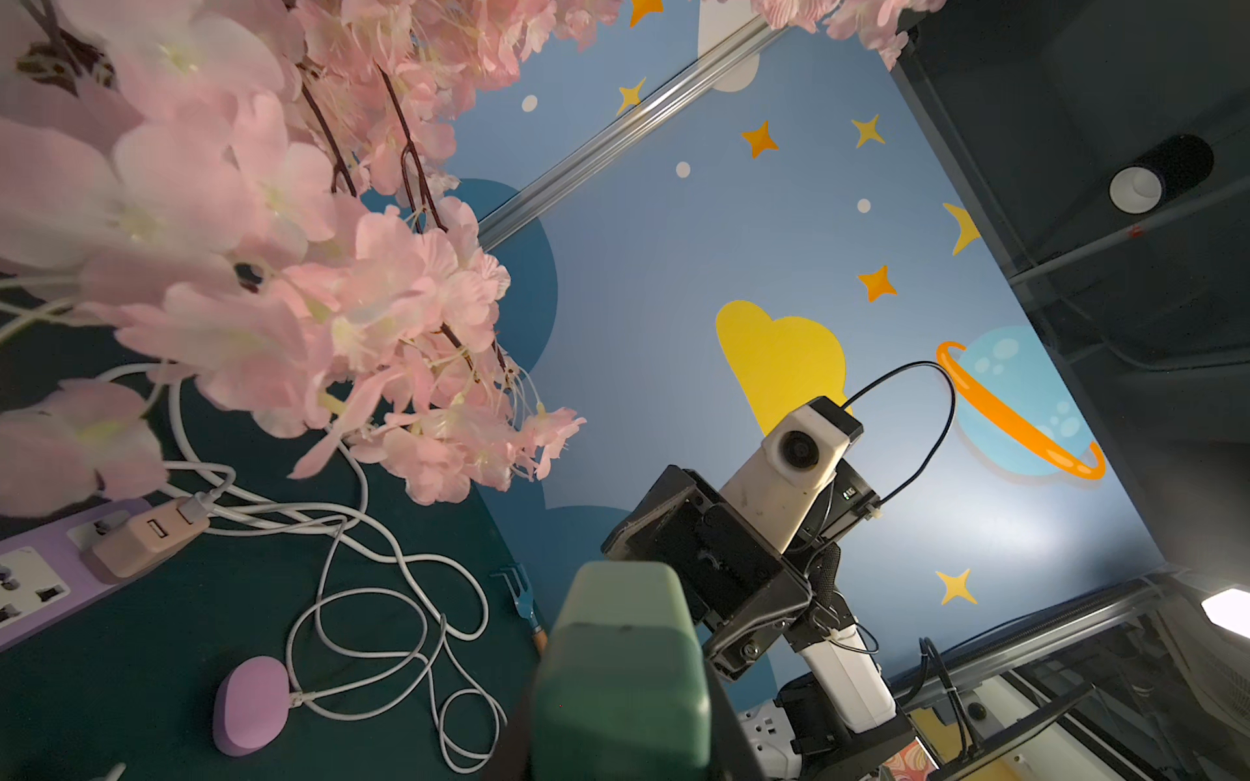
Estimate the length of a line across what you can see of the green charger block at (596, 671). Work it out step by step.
Physical size ≈ 2.8 cm
Edges: (538, 671), (703, 671)
Size in the image = 703 - 538 = 165 px
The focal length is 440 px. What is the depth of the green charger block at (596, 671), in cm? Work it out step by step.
Distance from the camera = focal length * physical size / size in the image = 440 * 2.8 / 165 = 7.5 cm
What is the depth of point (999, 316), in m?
0.69
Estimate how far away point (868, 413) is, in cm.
72.9
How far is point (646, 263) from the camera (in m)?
0.78
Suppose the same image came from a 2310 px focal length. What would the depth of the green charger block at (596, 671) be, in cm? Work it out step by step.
Distance from the camera = focal length * physical size / size in the image = 2310 * 2.8 / 165 = 39.2 cm
